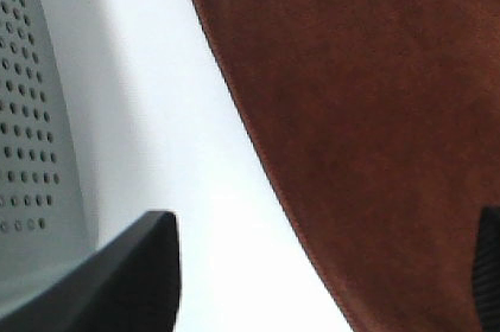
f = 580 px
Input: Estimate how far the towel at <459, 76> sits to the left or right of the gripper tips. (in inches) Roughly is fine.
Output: right by 3 inches
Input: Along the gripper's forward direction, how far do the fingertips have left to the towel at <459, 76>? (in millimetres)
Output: 209 millimetres
